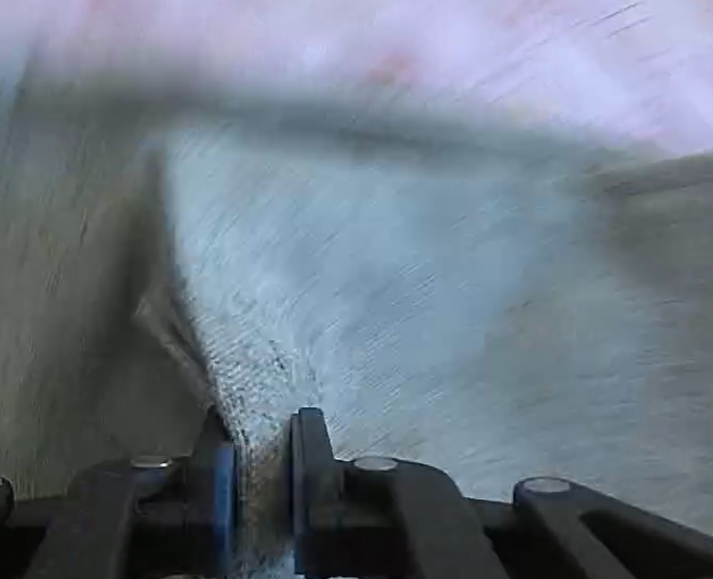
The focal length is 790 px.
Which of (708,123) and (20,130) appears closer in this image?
(20,130)

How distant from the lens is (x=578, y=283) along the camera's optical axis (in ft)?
0.834

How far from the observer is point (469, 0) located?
34.8 centimetres

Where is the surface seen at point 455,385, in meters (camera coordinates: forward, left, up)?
(0.228, -0.029, -0.028)

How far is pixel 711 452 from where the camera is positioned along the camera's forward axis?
0.735 feet

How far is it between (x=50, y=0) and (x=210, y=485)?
271 mm

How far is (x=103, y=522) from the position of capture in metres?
0.084

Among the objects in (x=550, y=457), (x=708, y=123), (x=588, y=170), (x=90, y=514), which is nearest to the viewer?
(x=90, y=514)

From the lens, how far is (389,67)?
0.314 m

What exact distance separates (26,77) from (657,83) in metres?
0.279

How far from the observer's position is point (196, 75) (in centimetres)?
29.2

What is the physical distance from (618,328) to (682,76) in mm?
175

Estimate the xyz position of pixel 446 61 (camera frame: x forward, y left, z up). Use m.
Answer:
(0.322, -0.039, 0.096)

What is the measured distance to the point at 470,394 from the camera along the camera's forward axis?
0.228m

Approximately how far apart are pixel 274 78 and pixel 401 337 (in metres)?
0.128

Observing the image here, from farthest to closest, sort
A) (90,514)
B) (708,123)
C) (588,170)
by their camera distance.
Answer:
(708,123) > (588,170) > (90,514)

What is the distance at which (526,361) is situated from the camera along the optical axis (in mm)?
239

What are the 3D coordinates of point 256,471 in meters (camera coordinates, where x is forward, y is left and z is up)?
(0.134, 0.017, -0.032)

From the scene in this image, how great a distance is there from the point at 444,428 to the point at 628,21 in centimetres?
25.6

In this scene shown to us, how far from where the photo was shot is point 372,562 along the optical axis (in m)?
0.103

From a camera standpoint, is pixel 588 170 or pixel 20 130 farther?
pixel 588 170

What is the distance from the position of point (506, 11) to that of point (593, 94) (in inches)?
2.30
